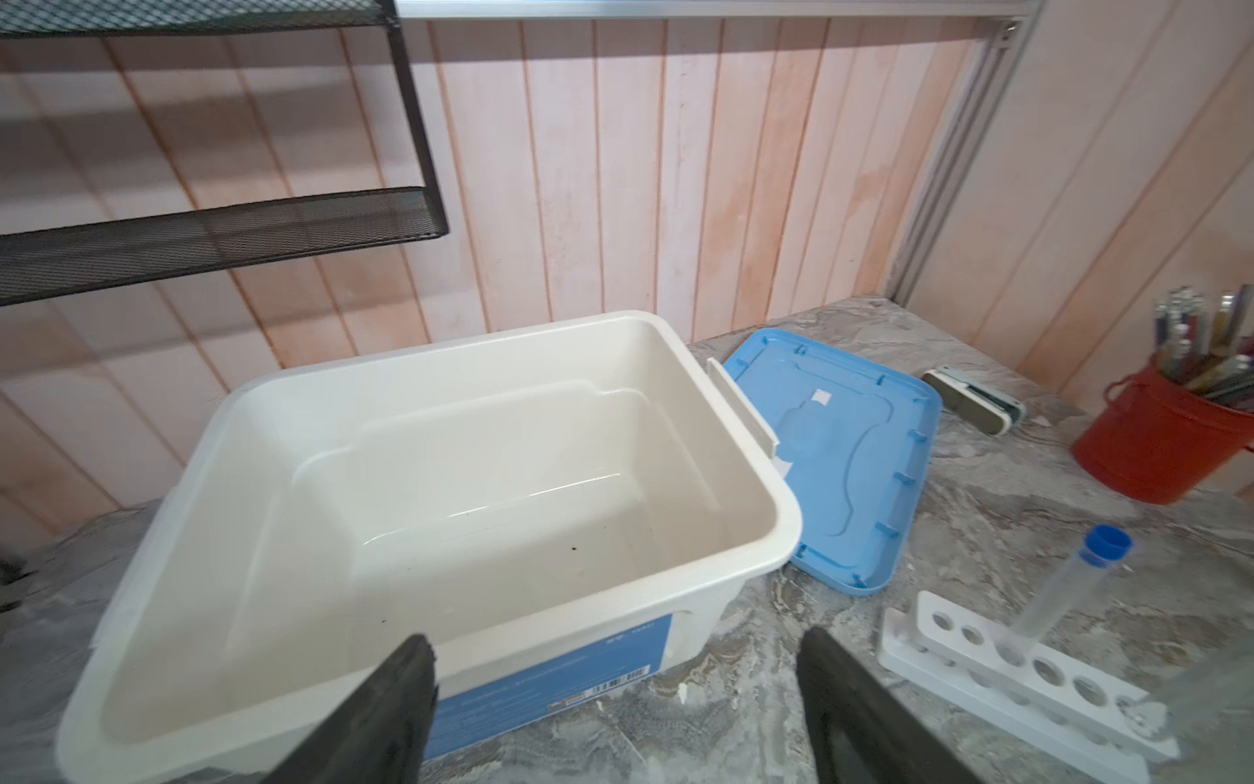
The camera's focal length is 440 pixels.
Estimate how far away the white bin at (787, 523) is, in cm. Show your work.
Actual size ≈ 33.2 cm
Edges: (108, 609), (789, 486)
Apparent size = √((789 - 108)² + (609 - 486)²) = 692 px
Distance = focal length × actual size / apparent size = 440 × 33.2 / 692 = 21.1 cm
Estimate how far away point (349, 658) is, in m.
0.34
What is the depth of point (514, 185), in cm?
44.4
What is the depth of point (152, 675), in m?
0.19
